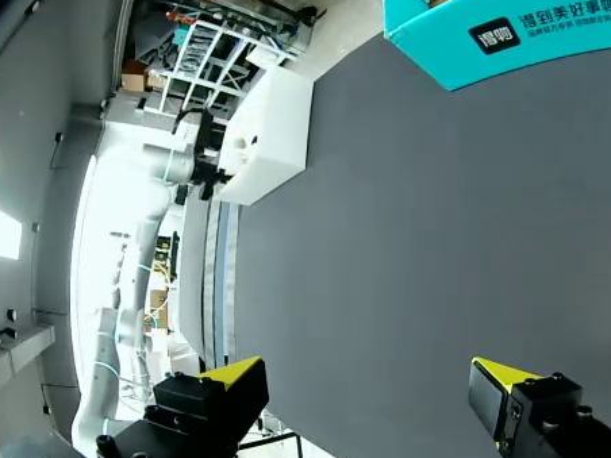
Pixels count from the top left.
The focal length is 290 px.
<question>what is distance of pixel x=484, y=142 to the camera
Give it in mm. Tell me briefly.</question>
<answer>About 323 mm from the camera.</answer>
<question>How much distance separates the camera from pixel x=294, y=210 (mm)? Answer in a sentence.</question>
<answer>It's roughly 733 mm from the lens.</answer>
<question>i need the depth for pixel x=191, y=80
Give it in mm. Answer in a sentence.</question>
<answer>Pixel x=191, y=80 sits about 3553 mm away.</answer>
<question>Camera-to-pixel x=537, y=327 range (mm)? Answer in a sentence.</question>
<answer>I'd estimate 227 mm.</answer>
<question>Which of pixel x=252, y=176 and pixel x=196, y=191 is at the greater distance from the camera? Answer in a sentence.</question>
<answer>Pixel x=196, y=191 is deeper.</answer>
